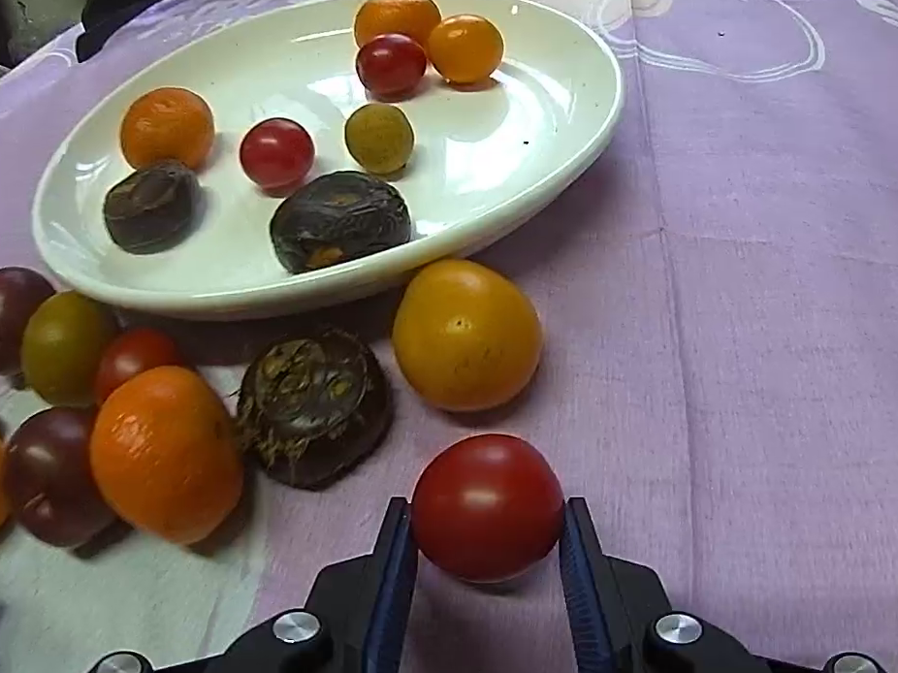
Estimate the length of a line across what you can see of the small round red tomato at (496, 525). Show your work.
Physical size ≈ 2.9 cm
Edge pixels: (445, 449), (527, 571)
Apparent size = sqrt((527 - 445)^2 + (571 - 449)^2) = 147 px
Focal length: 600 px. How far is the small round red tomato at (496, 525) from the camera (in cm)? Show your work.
Distance = focal length * physical size / apparent size = 600 * 2.9 / 147 = 11.8 cm
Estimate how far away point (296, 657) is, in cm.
7.0
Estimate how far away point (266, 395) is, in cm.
14.3
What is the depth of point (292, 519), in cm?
14.2
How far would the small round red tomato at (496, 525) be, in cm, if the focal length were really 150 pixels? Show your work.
Distance = focal length * physical size / apparent size = 150 * 2.9 / 147 = 3.0 cm
